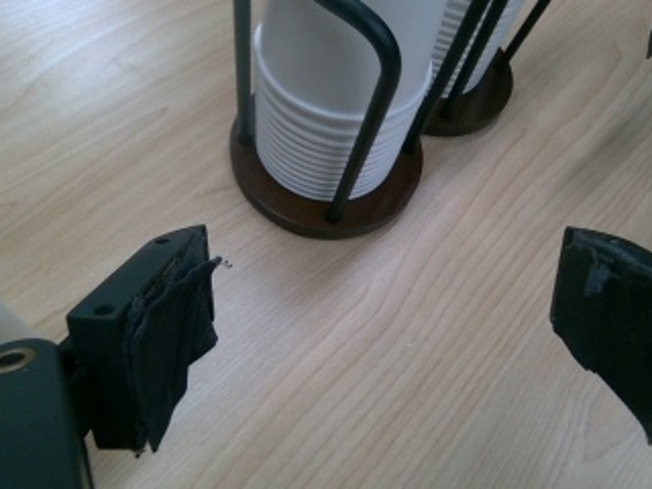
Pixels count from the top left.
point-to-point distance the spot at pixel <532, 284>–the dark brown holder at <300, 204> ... 0.132 metres.
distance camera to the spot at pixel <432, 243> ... 0.239 metres.
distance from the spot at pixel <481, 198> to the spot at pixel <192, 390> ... 0.185 metres.
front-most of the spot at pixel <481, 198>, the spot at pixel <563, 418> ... The spot at pixel <563, 418>.
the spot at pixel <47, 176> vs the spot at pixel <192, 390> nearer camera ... The spot at pixel <192, 390>.
